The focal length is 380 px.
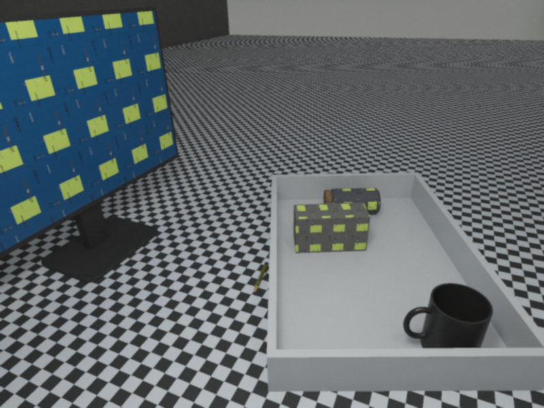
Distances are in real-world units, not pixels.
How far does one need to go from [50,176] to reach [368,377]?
0.67m

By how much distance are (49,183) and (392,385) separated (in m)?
0.70

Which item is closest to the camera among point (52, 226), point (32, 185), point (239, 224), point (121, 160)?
point (32, 185)

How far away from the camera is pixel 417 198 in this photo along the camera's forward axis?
1013mm

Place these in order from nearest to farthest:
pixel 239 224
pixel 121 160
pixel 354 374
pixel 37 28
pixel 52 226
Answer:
pixel 354 374 < pixel 37 28 < pixel 52 226 < pixel 121 160 < pixel 239 224

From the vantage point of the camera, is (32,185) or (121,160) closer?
(32,185)

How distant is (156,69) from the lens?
934 mm

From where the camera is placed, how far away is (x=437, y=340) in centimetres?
58.0

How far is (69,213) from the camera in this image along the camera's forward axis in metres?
0.79

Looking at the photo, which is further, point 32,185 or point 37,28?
point 32,185

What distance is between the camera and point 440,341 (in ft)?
1.89

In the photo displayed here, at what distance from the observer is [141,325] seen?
68.2 centimetres

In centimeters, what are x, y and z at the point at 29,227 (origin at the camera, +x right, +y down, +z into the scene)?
(-45.7, 4.4, 71.6)

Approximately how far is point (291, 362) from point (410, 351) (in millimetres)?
166

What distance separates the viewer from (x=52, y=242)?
0.92 m

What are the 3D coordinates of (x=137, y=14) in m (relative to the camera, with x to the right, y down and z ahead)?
(-0.301, -0.424, 0.850)

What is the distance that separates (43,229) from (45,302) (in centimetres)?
14.3

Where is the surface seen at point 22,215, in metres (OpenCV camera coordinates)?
(-0.459, 0.022, 0.698)

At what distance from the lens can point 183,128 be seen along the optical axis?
5.473ft

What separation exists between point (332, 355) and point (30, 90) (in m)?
0.67

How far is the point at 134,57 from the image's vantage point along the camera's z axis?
0.86m

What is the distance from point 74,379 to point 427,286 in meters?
0.64

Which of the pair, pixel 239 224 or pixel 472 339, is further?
pixel 239 224
